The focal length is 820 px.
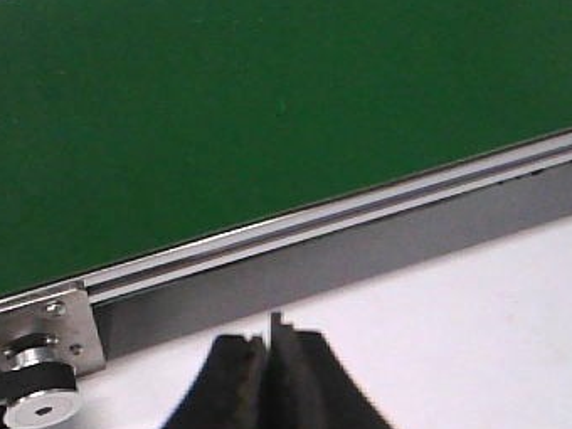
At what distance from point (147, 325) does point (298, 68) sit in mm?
128

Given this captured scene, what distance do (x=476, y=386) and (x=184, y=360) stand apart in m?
0.122

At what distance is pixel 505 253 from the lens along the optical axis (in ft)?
1.248

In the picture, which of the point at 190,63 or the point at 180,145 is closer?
the point at 180,145

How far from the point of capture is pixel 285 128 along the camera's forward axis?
326mm

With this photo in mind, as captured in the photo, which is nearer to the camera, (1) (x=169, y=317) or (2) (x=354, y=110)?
(2) (x=354, y=110)

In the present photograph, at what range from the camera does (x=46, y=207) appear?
302 millimetres

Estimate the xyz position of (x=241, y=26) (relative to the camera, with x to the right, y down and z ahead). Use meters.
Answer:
(-0.019, -0.082, 0.358)

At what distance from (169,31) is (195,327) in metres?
0.129

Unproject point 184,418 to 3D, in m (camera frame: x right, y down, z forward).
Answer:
(-0.012, 0.023, 0.094)

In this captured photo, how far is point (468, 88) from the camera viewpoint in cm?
34.1

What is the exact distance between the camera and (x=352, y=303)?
363 millimetres

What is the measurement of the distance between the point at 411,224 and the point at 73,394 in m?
0.173

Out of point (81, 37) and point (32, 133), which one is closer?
point (32, 133)

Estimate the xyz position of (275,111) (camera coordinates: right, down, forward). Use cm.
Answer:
(-0.4, -4.1, 33.1)

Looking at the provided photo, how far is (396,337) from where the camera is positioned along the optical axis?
0.355 m

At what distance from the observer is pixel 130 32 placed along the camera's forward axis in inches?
13.91

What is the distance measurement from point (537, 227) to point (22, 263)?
0.762ft

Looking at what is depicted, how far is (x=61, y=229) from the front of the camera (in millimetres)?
297

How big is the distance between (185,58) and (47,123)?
0.210 feet

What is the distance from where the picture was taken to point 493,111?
0.334 meters
